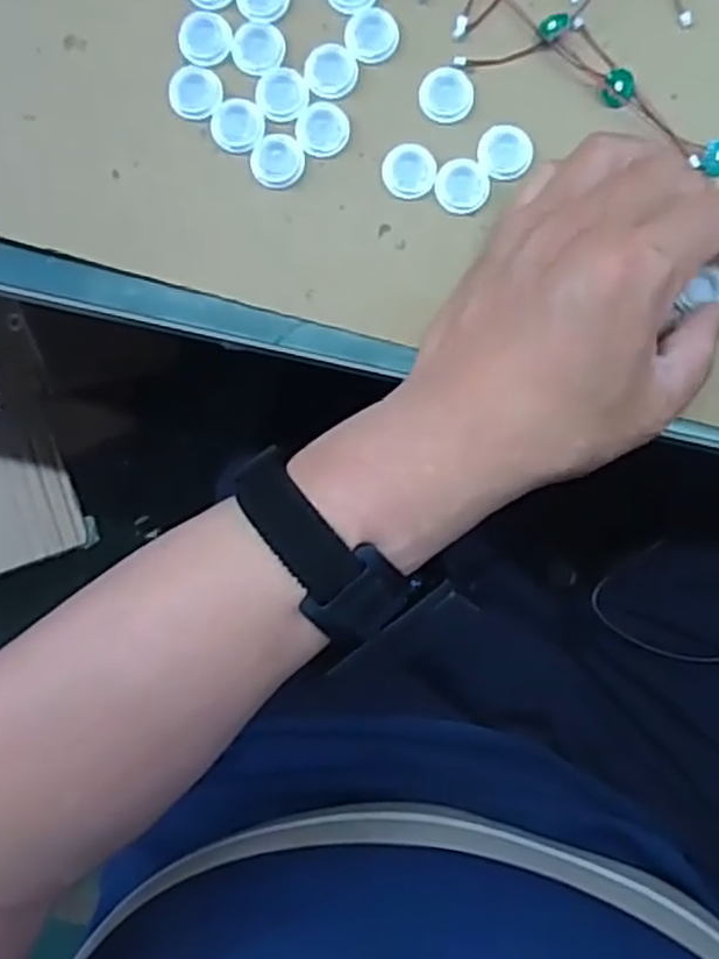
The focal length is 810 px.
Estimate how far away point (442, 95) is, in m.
0.345
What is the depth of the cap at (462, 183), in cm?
34.6
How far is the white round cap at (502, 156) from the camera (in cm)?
34.4
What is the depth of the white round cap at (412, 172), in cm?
34.6
